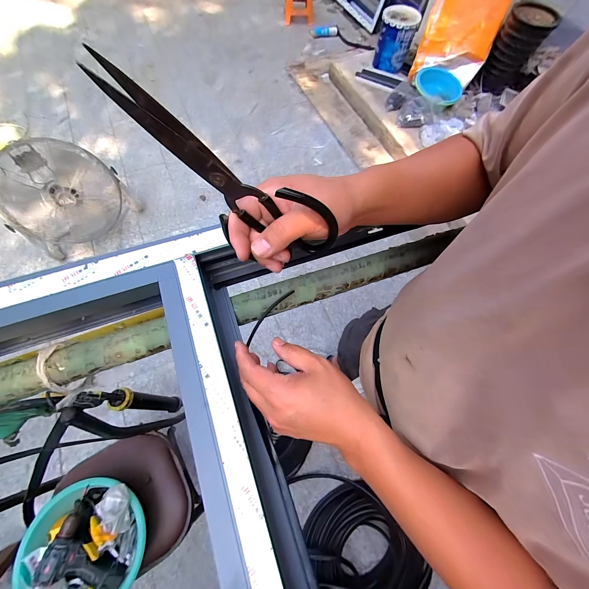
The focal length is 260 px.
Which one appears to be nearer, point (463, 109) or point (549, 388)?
point (549, 388)

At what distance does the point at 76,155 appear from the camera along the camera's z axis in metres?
1.440

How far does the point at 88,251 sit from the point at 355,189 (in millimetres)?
1992

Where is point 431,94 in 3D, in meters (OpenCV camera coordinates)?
(1.073, -1.559, 2.048)

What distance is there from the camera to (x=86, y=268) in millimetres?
332

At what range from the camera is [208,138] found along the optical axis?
6.687 feet

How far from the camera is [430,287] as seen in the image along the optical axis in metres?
0.299

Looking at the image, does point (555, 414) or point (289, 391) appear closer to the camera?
point (555, 414)

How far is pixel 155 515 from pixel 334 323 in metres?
1.073

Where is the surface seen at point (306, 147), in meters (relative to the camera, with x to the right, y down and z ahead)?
(0.093, -1.147, 2.051)

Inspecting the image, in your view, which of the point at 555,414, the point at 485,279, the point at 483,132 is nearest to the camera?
the point at 555,414

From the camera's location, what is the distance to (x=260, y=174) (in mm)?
1883

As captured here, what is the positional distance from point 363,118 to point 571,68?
2.208 metres

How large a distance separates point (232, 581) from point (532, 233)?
1.262ft

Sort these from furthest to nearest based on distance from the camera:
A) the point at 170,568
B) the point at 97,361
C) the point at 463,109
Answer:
the point at 463,109 → the point at 170,568 → the point at 97,361

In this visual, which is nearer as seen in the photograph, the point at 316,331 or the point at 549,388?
the point at 549,388

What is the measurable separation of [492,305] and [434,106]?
2.472 meters

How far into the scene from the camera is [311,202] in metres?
0.235

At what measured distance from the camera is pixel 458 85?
2.065 metres

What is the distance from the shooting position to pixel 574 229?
0.578 feet

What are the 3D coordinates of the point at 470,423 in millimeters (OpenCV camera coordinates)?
(160, 117, 238)

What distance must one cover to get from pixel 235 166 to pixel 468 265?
2.112m

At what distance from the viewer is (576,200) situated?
177 millimetres
